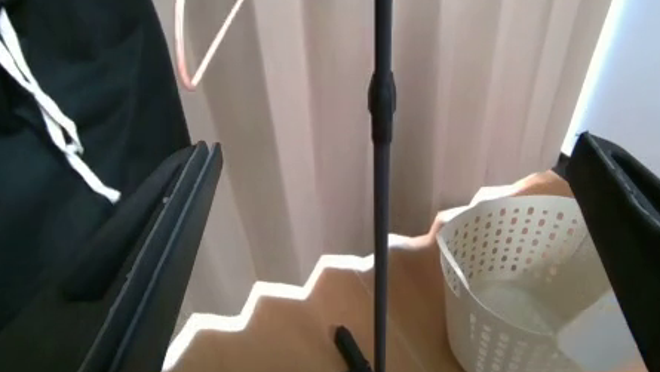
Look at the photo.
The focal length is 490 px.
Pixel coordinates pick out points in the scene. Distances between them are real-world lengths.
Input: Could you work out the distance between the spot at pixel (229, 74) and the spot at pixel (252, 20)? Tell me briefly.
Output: Around 12.2 cm, point to point.
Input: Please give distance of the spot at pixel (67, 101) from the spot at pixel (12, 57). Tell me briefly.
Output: 6.5 cm
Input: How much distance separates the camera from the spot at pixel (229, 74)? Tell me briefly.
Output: 93.3 cm or so.
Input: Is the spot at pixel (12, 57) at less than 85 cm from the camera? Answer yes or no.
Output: Yes
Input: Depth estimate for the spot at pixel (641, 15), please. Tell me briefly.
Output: Approximately 122.8 cm.
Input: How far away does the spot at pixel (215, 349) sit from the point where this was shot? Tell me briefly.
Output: Looks like 126.3 cm.
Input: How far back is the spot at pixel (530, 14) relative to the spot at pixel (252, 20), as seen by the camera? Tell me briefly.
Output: I'd say 29.6 cm.
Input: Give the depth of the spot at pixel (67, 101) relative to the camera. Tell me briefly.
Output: About 45.9 cm from the camera.
